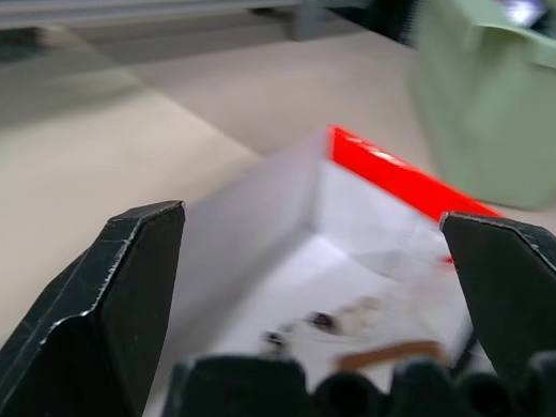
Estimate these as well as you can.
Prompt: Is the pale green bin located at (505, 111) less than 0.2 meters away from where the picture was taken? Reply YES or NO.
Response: NO

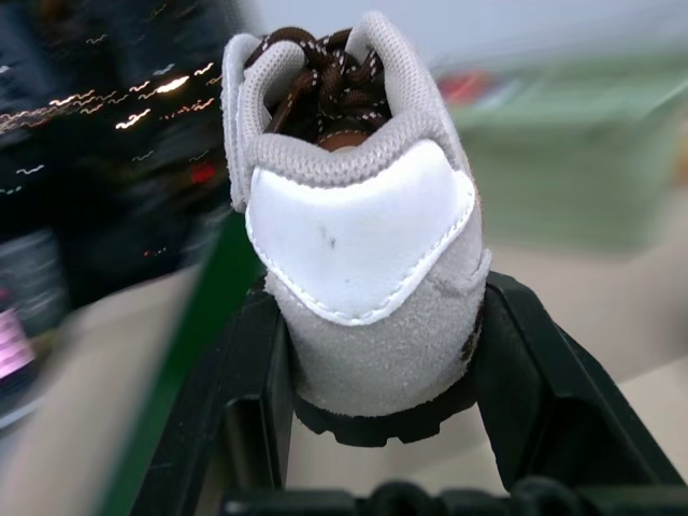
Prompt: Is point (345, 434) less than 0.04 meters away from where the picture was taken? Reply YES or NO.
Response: NO

